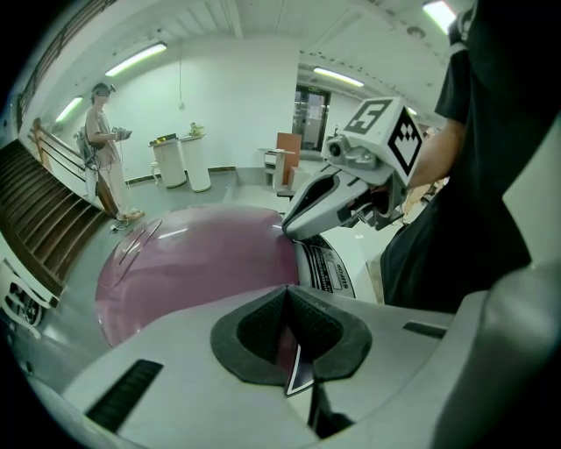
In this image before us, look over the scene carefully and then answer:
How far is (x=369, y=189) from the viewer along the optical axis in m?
0.12

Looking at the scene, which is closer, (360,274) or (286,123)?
(360,274)

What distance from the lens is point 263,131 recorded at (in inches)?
81.01

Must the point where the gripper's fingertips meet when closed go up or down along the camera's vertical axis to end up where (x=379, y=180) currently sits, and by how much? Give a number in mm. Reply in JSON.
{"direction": "up", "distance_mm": 94}

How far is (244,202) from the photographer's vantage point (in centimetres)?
207.0

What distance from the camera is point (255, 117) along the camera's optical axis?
6.160 feet

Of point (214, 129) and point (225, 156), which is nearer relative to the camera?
point (214, 129)

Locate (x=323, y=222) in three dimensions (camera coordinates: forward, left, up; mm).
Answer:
(141, -45, 0)

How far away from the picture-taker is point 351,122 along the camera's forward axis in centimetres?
13.5

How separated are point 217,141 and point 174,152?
2.578ft

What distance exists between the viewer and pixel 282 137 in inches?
84.62

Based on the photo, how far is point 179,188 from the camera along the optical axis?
1.78 m

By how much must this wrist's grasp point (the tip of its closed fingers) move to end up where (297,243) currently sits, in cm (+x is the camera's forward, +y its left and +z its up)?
(5.2, -1.0, 2.8)

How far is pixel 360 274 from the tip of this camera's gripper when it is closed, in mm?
381

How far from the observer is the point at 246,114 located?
1.82 m

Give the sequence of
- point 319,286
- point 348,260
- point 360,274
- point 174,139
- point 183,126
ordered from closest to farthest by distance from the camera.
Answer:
1. point 319,286
2. point 360,274
3. point 348,260
4. point 174,139
5. point 183,126

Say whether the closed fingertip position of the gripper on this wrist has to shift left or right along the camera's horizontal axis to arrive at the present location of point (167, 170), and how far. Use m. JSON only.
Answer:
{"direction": "left", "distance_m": 1.791}

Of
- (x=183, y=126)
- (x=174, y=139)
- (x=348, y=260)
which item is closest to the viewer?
(x=348, y=260)

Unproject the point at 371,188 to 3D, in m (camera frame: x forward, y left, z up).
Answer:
(0.120, -0.091, 0.036)

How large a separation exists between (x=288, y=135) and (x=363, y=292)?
100.52 inches

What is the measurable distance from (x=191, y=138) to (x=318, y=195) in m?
1.80

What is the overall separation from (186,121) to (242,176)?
4.825 ft

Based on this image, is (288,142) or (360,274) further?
(288,142)

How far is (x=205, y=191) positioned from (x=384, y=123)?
6.789 ft

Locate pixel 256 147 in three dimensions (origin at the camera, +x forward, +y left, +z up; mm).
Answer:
(2229, 497, 1390)

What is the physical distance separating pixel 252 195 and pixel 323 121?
4.21 meters

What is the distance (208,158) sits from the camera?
7.079 feet
